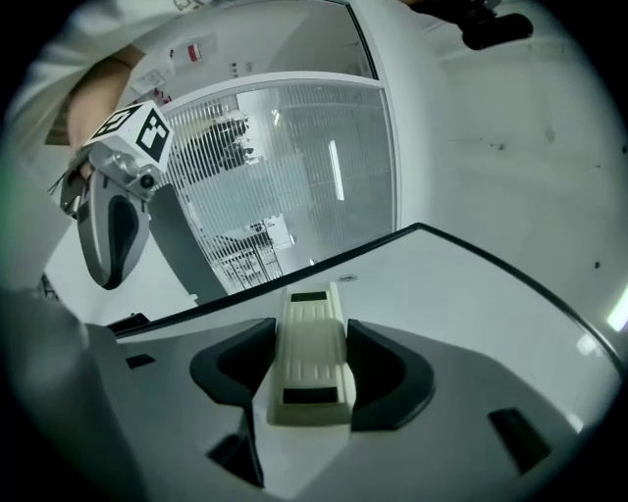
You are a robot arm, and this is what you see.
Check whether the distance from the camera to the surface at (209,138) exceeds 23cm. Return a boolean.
True
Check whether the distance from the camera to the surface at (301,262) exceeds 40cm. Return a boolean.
True
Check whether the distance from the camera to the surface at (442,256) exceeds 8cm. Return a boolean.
True
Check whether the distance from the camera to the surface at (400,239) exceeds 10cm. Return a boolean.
True
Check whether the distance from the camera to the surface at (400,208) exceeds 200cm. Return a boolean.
False
